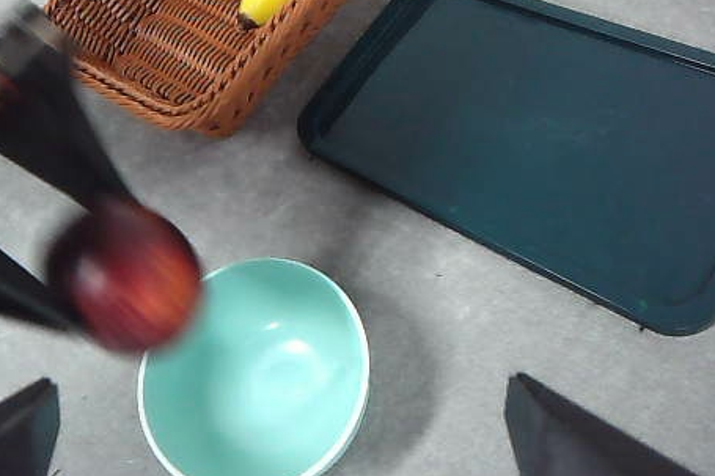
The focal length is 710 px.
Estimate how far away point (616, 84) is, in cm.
41.3
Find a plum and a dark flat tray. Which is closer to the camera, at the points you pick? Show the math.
Plum: pixel (124, 277), depth ≈ 22.9 cm
Dark flat tray: pixel (553, 145), depth ≈ 40.8 cm
Compare the depths: 22.9 < 40.8
Closer to the camera: plum
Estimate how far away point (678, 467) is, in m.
0.09
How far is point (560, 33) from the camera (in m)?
0.44
